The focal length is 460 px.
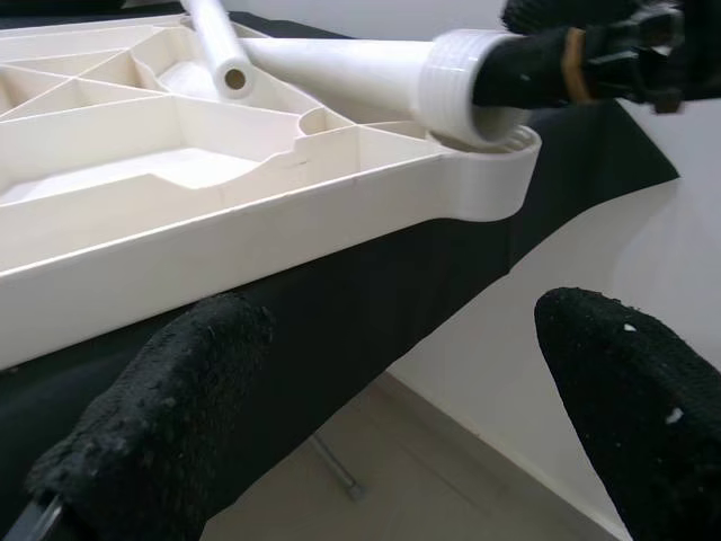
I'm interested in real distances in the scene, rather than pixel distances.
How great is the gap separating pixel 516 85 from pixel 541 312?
0.401ft

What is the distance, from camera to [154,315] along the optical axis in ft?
0.555

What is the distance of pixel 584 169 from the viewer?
376 millimetres

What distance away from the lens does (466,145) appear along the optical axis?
0.739 ft

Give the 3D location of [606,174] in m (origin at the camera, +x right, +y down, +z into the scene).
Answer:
(0.218, -0.085, 0.402)

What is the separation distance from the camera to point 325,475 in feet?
2.715

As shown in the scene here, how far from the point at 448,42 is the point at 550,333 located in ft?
0.541

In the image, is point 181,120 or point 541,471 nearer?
point 181,120

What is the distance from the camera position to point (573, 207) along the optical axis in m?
0.382

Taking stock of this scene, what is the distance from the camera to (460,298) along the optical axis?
295 mm

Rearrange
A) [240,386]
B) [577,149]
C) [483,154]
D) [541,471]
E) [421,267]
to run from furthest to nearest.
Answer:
1. [541,471]
2. [577,149]
3. [421,267]
4. [483,154]
5. [240,386]

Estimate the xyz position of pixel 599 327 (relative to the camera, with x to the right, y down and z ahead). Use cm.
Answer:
(4.1, 1.0, 7.8)

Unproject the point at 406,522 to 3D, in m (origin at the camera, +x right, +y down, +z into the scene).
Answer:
(0.077, 0.438, 0.785)

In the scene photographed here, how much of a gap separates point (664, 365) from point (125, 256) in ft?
0.493

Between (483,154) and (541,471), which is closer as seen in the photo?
(483,154)

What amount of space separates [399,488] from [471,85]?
30.72 inches

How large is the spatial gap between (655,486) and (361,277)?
0.167 metres

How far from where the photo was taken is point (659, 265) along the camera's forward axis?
457 mm

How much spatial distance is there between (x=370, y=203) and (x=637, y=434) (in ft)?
0.489

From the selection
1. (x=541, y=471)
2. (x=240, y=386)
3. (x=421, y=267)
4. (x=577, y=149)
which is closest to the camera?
(x=240, y=386)

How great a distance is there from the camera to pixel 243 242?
0.175 meters

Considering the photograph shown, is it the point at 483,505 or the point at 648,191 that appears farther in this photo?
the point at 483,505

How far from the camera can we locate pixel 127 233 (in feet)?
0.610
